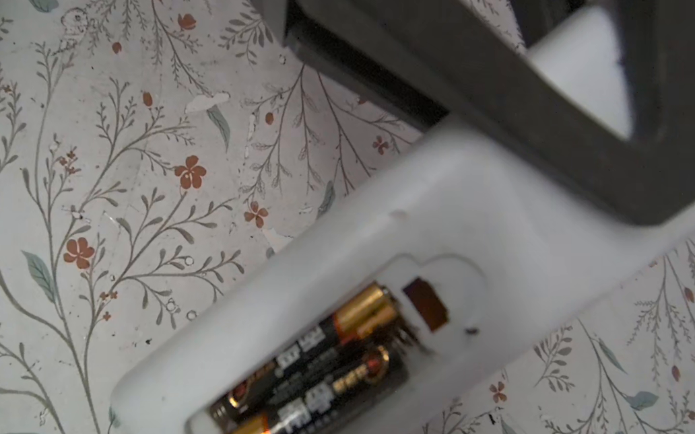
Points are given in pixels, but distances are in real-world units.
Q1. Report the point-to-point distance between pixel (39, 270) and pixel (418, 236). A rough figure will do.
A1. approximately 21 centimetres

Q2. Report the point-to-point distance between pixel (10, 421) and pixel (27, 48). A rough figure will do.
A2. approximately 20 centimetres

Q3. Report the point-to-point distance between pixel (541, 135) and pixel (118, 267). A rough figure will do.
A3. approximately 21 centimetres

